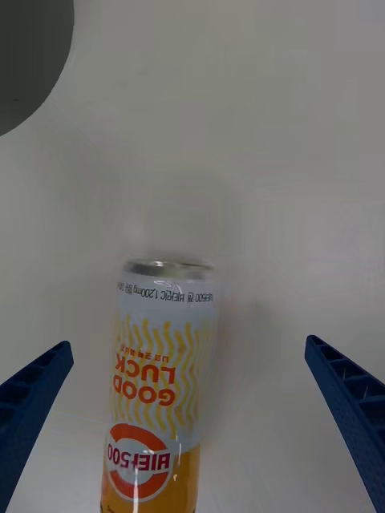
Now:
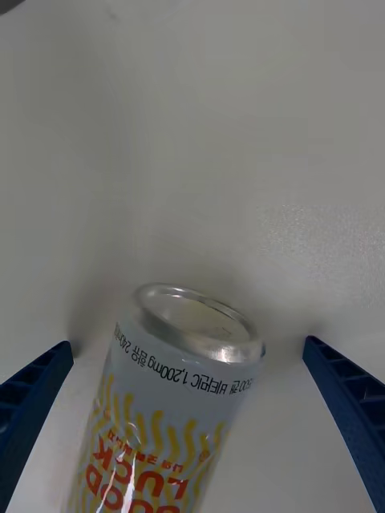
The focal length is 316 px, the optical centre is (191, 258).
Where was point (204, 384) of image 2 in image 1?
[169, 296]
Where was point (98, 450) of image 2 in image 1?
[117, 363]
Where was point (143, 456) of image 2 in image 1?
[142, 354]
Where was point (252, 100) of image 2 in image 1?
[182, 130]
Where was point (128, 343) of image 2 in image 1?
[123, 284]
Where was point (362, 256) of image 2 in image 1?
[283, 210]
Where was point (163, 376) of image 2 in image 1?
[142, 295]
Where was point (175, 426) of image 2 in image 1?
[157, 328]
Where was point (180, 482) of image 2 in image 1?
[169, 369]
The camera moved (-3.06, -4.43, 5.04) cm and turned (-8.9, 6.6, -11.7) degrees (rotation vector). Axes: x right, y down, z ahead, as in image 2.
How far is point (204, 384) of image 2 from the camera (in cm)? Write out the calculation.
Same point in image 1: (169, 296)
Lens distortion: small
With the camera's turn undone = (169, 296) rotated by (8.9, -6.6, 11.7) degrees = (130, 238)
Parallax in y = 238 - 384 = -146 px
Pixels from centre = 238 - 258 = -20 px
Depth = (focal length * move down - pixels from centre * move ahead) / parallax = (316 * (-4.43) - (-20) * 5.04) / (-146) = (-1399.88 - (-100.8)) / (-146) = -1299.08 / (-146) = 8.9 cm
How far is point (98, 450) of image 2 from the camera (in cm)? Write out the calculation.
Same point in image 1: (117, 363)
Lens distortion: small
With the camera's turn undone = (117, 363) rotated by (8.9, -6.6, 11.7) degrees = (66, 293)
Parallax in y = 293 - 450 = -157 px
Pixels from centre = 293 - 258 = 35 px
Depth = (focal length * move down - pixels from centre * move ahead) / parallax = (316 * (-4.43) - 35 * 5.04) / (-157) = (-1399.88 - 176.4) / (-157) = -1576.28 / (-157) = 10.0 cm
